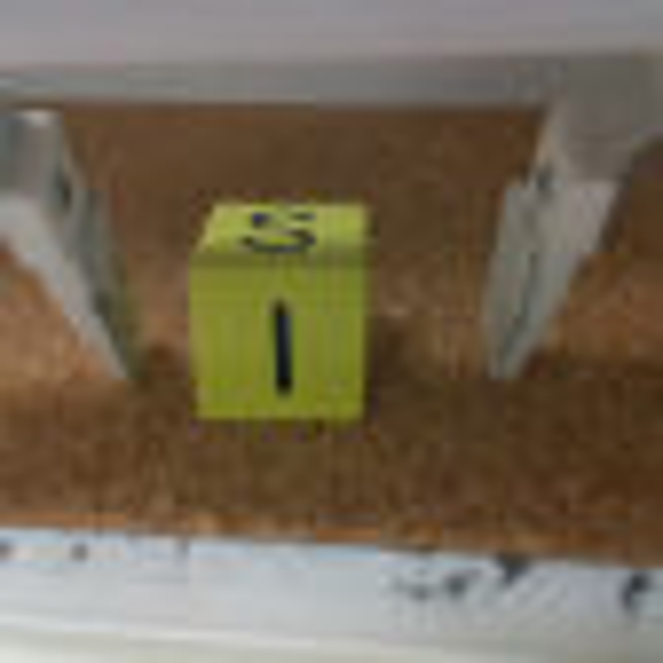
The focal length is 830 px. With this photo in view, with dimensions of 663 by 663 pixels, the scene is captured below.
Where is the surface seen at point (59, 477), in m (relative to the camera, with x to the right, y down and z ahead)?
(-0.051, 0.026, 0.152)

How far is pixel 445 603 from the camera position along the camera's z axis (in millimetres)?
140

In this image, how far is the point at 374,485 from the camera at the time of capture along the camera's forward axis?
0.15m

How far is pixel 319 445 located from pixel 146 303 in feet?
0.26

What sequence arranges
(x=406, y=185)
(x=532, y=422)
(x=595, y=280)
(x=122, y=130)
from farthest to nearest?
(x=122, y=130) > (x=406, y=185) > (x=595, y=280) > (x=532, y=422)

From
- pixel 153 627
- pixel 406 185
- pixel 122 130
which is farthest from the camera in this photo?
pixel 122 130

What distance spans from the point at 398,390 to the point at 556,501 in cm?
4.4

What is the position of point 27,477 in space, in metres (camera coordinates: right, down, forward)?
(-0.057, 0.026, 0.152)

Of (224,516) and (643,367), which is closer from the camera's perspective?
(224,516)

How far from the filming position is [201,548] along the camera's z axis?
142mm

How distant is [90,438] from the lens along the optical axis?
0.534ft

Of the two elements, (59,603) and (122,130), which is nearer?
(59,603)

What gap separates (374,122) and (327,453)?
0.25m

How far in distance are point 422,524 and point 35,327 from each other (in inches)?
4.49

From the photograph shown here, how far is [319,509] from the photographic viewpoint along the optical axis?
143 mm

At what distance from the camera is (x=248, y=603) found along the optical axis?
14.2 centimetres

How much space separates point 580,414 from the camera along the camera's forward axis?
168 millimetres

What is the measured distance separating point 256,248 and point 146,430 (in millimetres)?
42

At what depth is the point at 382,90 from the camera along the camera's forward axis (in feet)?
1.33

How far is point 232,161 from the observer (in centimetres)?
32.8

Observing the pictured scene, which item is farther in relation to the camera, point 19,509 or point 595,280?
point 595,280

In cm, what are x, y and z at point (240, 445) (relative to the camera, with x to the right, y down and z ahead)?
(-1.9, 2.2, 15.9)

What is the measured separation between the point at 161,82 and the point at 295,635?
1.090ft
